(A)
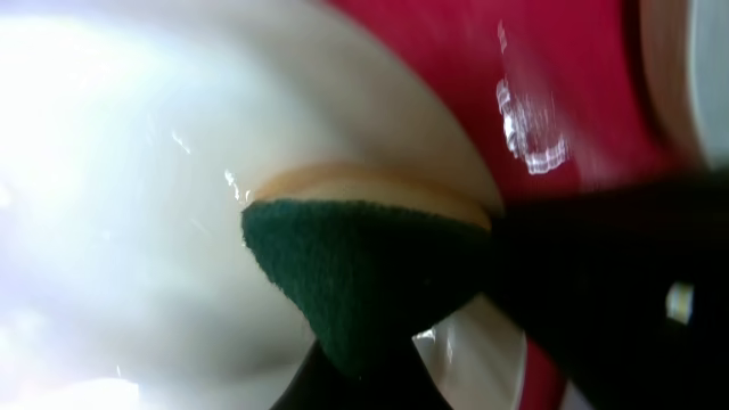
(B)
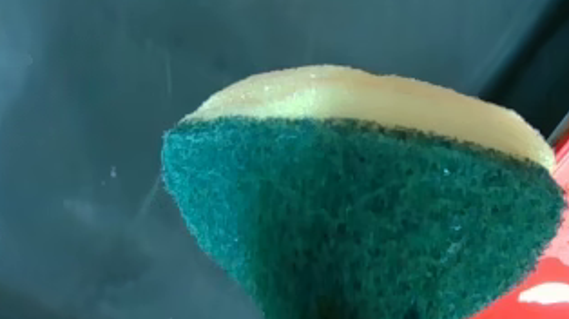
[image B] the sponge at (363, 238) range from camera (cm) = 7.1
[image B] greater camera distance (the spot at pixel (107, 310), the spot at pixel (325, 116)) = spot at pixel (107, 310)
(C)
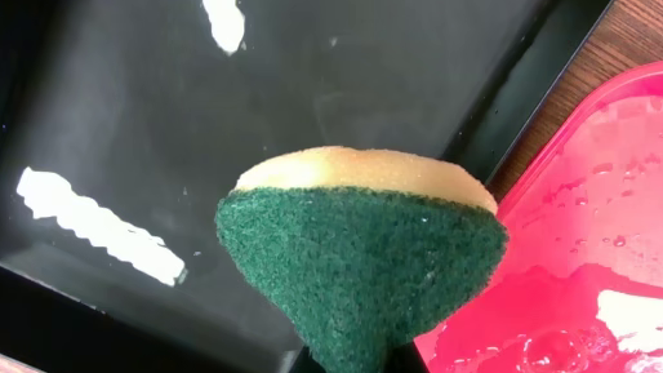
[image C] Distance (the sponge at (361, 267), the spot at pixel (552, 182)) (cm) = 15.1
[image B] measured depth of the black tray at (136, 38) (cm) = 19.1
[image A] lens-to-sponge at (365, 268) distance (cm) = 7.1
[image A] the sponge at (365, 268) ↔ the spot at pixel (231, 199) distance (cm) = 3.4
